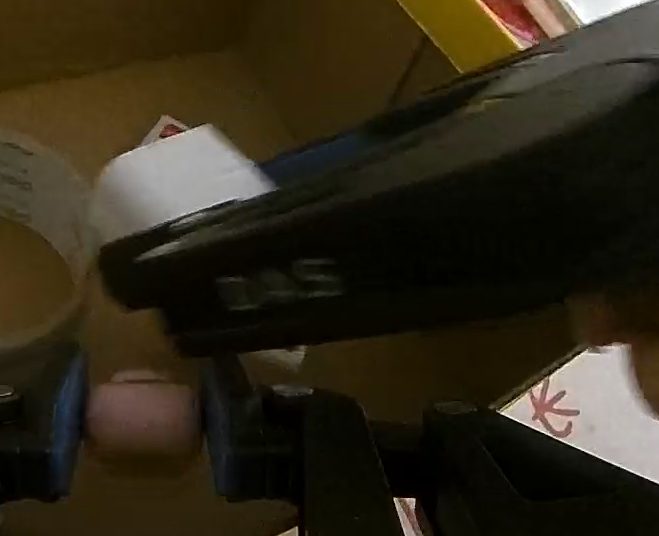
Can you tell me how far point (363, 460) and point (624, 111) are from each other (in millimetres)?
52

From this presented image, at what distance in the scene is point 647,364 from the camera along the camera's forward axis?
12.4 cm

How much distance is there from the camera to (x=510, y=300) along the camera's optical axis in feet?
0.322

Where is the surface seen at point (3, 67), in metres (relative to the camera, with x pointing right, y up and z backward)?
(-0.129, 0.080, -0.272)

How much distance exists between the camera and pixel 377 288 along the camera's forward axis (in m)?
0.106

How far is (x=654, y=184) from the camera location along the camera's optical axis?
88 millimetres

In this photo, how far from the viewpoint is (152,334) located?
0.835 ft

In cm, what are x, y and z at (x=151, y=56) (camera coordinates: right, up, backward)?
(-7.8, 9.4, -31.8)

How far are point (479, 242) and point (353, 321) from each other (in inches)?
0.91

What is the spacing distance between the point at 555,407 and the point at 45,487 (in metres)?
0.257

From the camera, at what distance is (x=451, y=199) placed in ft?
0.316

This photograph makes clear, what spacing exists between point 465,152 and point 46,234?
0.192 meters

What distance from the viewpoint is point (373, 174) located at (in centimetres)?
10.9

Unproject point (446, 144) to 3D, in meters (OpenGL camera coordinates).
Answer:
(0.017, 0.017, -0.107)

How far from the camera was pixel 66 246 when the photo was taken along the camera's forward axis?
0.808 feet

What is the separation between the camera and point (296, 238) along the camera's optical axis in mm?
109
